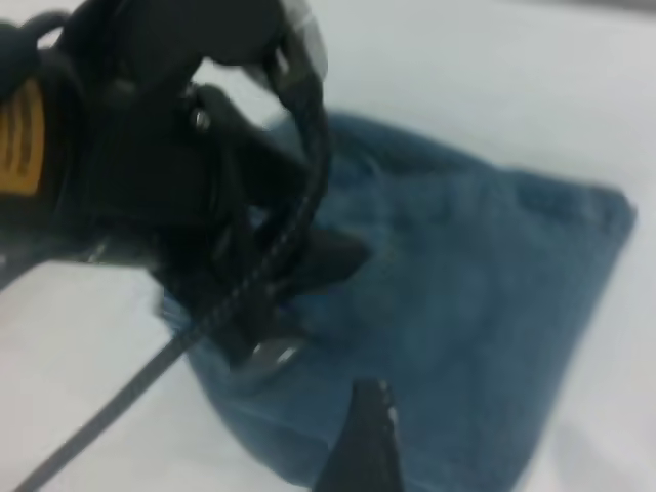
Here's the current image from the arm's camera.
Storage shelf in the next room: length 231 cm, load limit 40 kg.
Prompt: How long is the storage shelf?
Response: The storage shelf is 231 cm long.

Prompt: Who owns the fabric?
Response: I can't tell from the photo who owns the fabric.

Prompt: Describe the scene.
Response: A piece of dark blue fabric lies on a white surface. A black gripper with a cable reaches in from the left, partly covering the cloth, and the picture is somewhat blurry.

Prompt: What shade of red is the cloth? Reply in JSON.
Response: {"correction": "The cloth is not red", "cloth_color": "dark blue"}

Prompt: Estimate how far from the lens the surface at (x=648, y=128) is. Answer in meters.
Response: 0.355 metres

